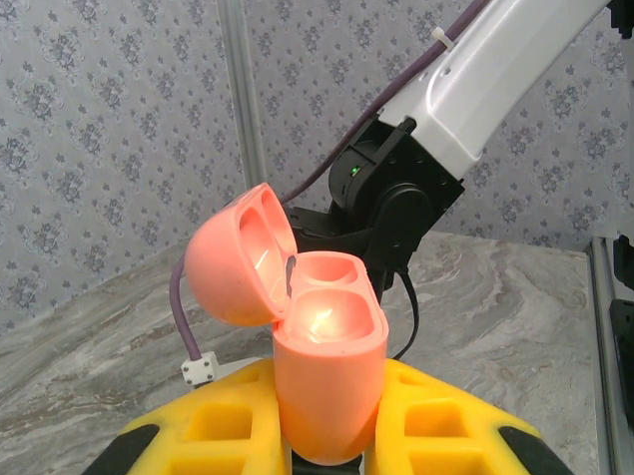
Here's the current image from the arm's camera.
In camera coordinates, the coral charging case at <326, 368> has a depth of 0.06 metres.
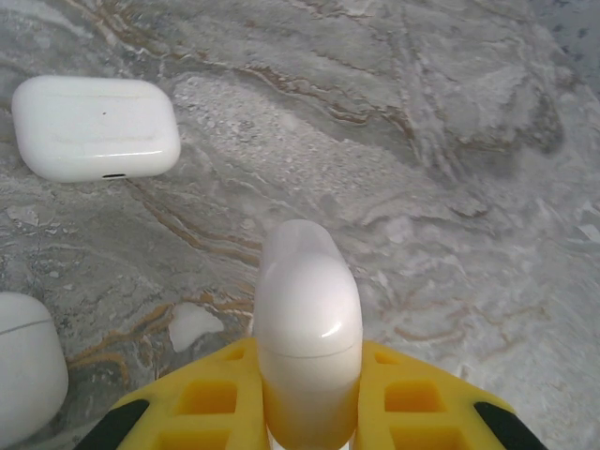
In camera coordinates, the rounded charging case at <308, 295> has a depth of 0.07 metres.
